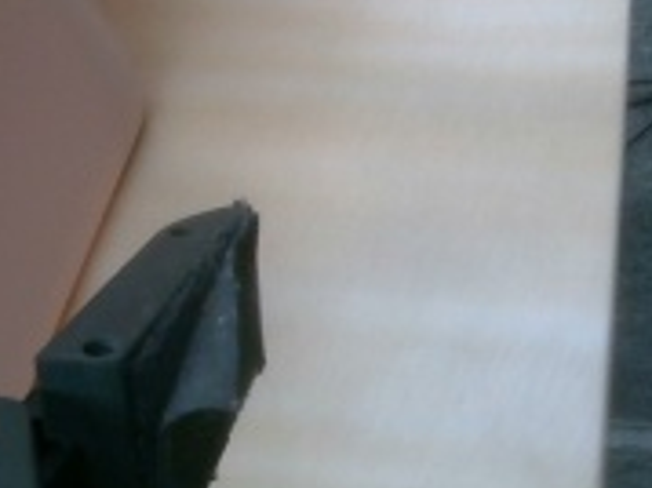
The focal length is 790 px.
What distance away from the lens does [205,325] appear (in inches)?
3.37

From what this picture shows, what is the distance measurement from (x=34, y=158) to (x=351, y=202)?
6.3cm

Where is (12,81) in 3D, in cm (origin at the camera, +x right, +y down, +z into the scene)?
(-5.6, -3.0, 15.3)

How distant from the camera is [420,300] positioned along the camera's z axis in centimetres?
16.0

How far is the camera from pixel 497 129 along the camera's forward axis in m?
0.17

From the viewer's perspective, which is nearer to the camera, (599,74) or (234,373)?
(234,373)

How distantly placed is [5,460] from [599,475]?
105mm

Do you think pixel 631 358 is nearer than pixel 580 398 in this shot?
No

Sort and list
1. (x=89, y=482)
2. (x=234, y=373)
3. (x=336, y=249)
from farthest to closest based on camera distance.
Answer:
1. (x=336, y=249)
2. (x=234, y=373)
3. (x=89, y=482)

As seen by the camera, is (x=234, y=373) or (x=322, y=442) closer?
(x=234, y=373)

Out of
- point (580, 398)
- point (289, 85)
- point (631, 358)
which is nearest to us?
point (580, 398)

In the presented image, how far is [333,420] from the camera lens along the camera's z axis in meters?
0.15

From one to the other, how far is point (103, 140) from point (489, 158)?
8.5 centimetres

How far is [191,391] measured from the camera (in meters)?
0.08

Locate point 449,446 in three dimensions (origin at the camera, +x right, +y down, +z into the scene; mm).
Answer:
(23, 37, 146)

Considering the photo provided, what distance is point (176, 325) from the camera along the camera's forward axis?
0.08 m

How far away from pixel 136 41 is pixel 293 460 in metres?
0.12

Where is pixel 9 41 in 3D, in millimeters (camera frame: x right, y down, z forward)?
(-56, -37, 151)

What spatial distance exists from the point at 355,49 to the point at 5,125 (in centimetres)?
8.1

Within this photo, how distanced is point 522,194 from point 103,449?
115 mm

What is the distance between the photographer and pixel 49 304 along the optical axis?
171 mm

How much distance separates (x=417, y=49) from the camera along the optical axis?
19.0 cm

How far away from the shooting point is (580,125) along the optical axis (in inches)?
6.62
